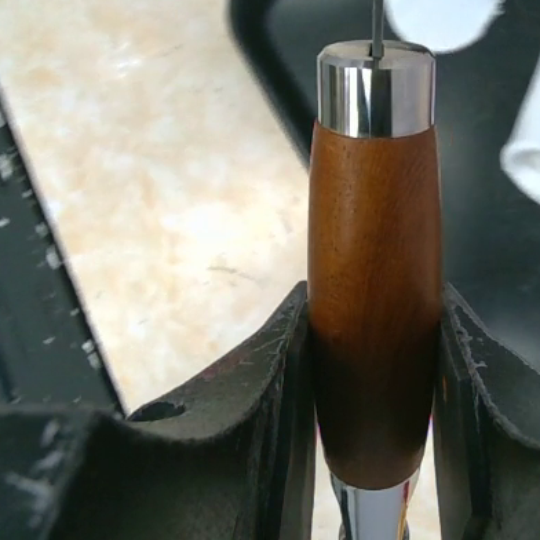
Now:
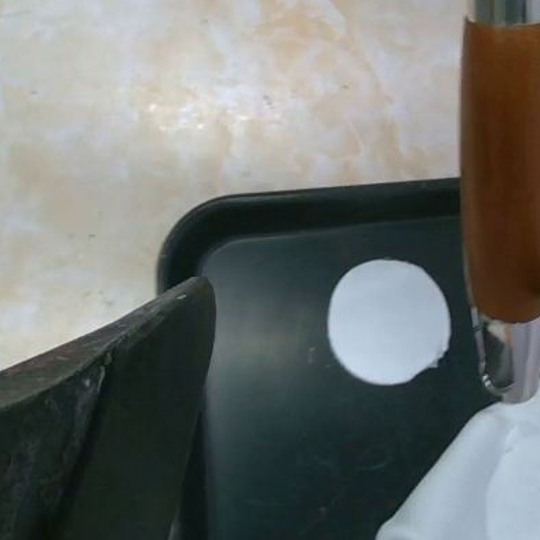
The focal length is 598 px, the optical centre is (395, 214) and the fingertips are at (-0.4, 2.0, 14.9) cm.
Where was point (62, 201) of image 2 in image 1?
[144, 32]
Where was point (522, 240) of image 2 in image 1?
out of view
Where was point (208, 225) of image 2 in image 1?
out of view
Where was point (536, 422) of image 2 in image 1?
out of view
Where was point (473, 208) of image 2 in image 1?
out of view
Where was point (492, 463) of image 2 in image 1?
out of view
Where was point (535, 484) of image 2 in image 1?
out of view
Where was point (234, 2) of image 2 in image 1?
out of view
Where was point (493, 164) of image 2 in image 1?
out of view
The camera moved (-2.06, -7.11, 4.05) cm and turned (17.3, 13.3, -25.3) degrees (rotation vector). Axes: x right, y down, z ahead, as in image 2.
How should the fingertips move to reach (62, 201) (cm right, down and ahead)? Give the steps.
Same point in image 1: (144, 32)
Lens distortion: small
With the camera's turn undone = (144, 32) rotated by (-17.3, -13.3, 25.3) degrees = (63, 80)
Shift in y = 80 - 201 = -121 px
Pixels from centre = 80 - 214 = -134 px
Depth = (focal length · move down - pixels from centre · move ahead) / shift = (598 · (-7.11) - (-134) · 4.05) / (-121) = (-4251.78 - (-542.7)) / (-121) = -3709.08 / (-121) = 30.7 cm
Right of the camera ≈ -17.3 cm
Down from the camera ≈ -0.7 cm
Offset = (right, down, depth) - fingertips = (-17.3, -0.7, 30.7) - (-0.4, 2.0, 14.9) = (-16.9, -2.7, 15.8) cm
Is that point where the fingertips would close? no
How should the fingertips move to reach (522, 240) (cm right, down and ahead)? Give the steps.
Same point in image 1: out of view, so can't triangulate
Estimated depth ≈ 13.9 cm
Right of the camera = (x - centre x) · depth / focal length = (522 - 395) · 13.9 / 598 = 3.0 cm
Down from the camera = (y - centre y) · depth / focal length = (240 - 214) · 13.9 / 598 = 0.6 cm
Offset = (right, down, depth) - fingertips = (3.0, 0.6, 13.9) - (-0.4, 2.0, 14.9) = (3.4, -1.4, -1.0) cm
Is that point where the fingertips would close? maybe
